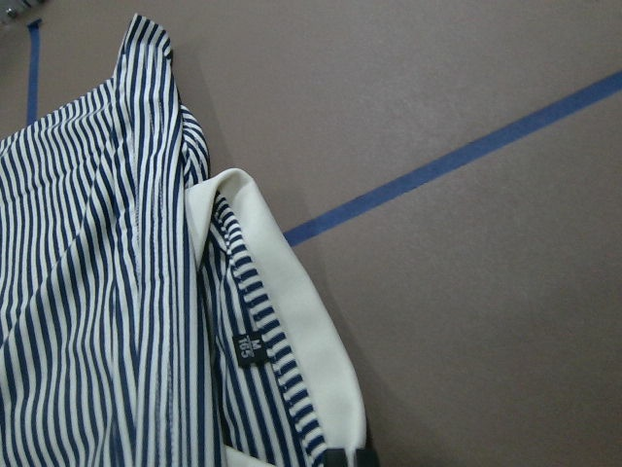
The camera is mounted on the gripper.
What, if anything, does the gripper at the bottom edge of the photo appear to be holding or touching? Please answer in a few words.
Possibly the edge of a garment

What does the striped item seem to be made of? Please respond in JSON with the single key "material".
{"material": "fabric"}

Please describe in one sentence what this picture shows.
The picture shows a navy and white striped garment with a cream-coloured band and a small dark size label, lying on a brownish surface marked with blue lines.

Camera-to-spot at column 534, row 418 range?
161 mm

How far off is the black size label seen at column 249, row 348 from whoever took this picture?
197 mm

